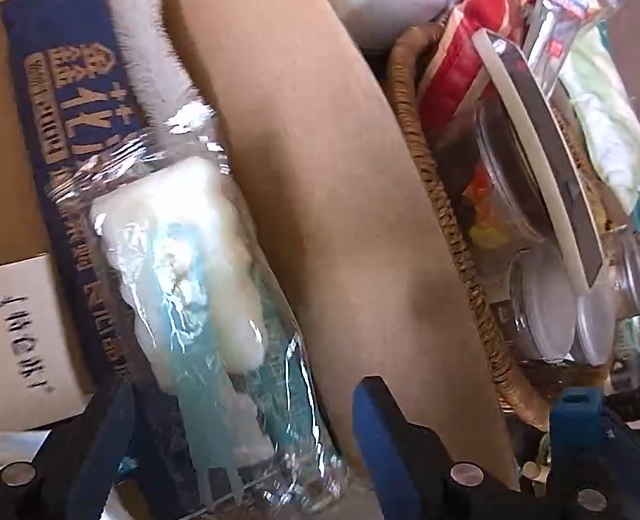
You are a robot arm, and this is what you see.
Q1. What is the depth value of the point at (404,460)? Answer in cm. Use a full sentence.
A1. The camera sees the point at (404,460) at a depth of 8.4 cm.

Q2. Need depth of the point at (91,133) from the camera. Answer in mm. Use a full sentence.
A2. The estimated depth of the point at (91,133) from the camera is 172 mm.

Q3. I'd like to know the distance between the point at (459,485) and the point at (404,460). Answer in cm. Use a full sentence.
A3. The direct distance between the point at (459,485) and the point at (404,460) works out to 1.3 cm.

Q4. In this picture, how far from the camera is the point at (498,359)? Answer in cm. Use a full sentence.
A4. The point at (498,359) is at a depth of 22.7 cm.

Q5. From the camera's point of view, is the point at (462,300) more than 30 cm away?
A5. No.

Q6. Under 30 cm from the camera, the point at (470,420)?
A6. Yes.

